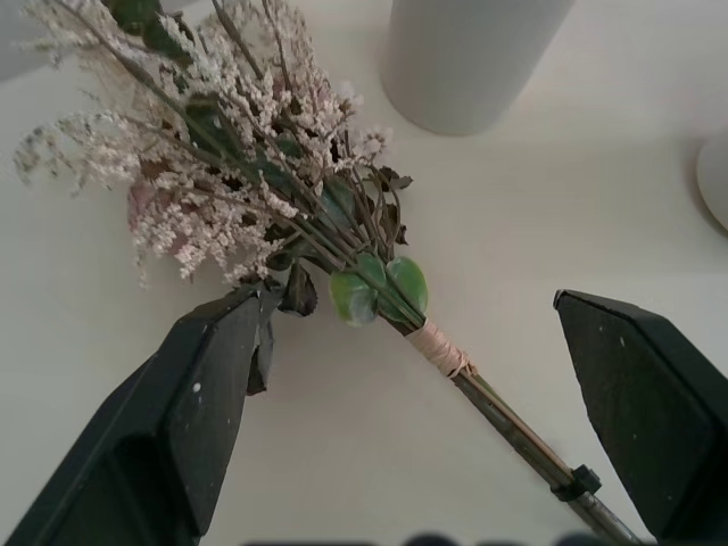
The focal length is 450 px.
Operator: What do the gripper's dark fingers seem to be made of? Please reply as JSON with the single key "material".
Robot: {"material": "black plastic"}
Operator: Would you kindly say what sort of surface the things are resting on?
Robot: A plain, pale, smooth surface
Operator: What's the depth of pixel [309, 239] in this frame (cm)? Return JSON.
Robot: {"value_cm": 16.3}
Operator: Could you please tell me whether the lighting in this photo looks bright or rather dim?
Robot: The lighting looks soft and rather dim.
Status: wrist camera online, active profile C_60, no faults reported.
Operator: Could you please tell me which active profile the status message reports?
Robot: The status message reports the active profile as C_60.
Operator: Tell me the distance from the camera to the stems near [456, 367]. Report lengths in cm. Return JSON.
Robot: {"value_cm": 17.8}
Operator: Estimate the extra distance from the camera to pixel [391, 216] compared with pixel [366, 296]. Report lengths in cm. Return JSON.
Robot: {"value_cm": 3.0}
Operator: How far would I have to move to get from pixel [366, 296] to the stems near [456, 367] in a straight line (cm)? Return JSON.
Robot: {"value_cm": 4.7}
